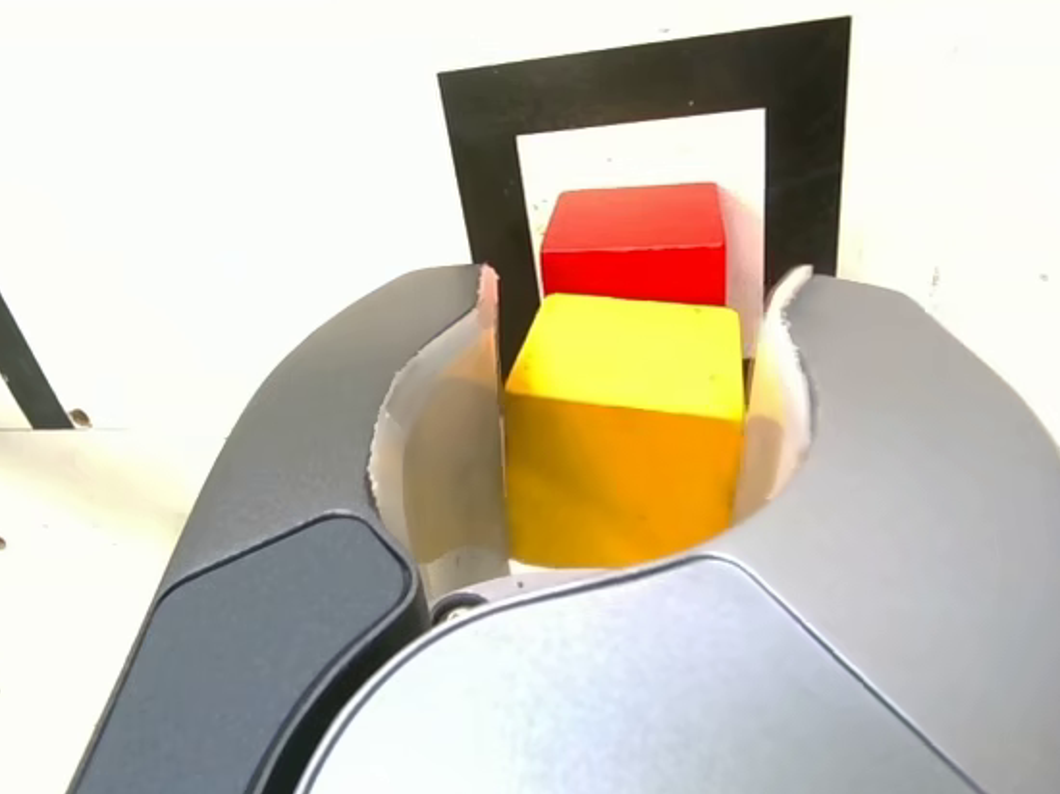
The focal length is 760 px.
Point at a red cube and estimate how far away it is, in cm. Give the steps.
Location: (644, 241)
Endpoints: (542, 244), (725, 244)
Size in pixels = 725 - 542 = 183 px
Physical size ≈ 4.0 cm
Distance = focal length · physical size / size in pixels = 760 · 4.0 / 183 = 16.6 cm
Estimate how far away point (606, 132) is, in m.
0.190
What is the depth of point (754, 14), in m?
0.170
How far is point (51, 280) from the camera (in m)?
0.251
